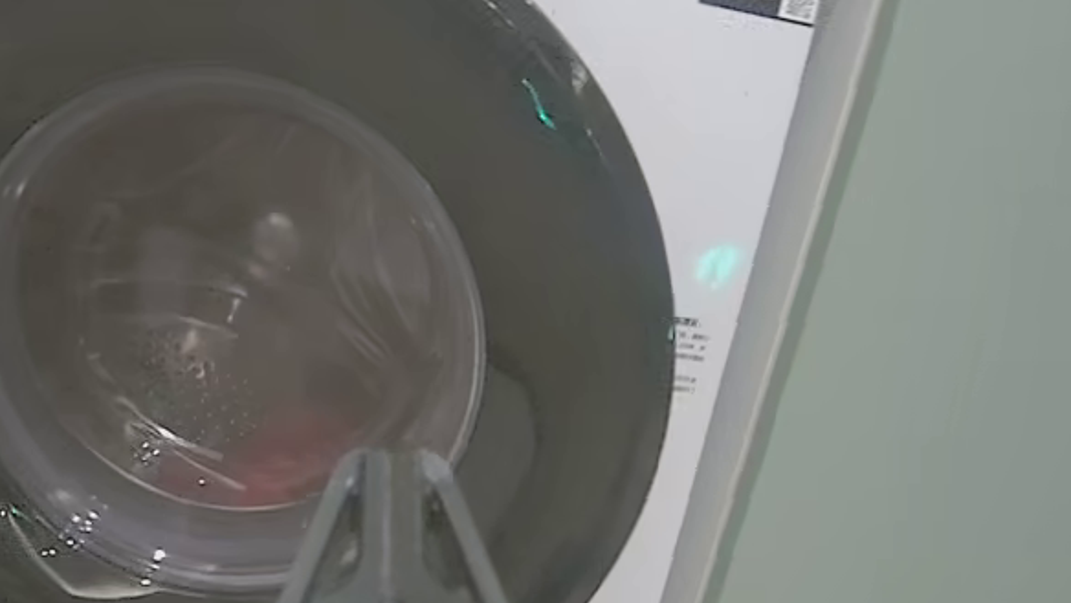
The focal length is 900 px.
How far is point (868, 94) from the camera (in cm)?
50.4
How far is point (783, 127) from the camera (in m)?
0.499
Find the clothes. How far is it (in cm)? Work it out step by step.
Pixel: (294, 444)
Opposite edges: (244, 507), (324, 411)
Size in the image = √((324 - 244)² + (507 - 411)²) = 125 px
Actual size ≈ 8.5 cm
Distance from the camera = focal length · actual size / size in the image = 900 · 8.5 / 125 = 61.2 cm
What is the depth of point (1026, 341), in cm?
56.5
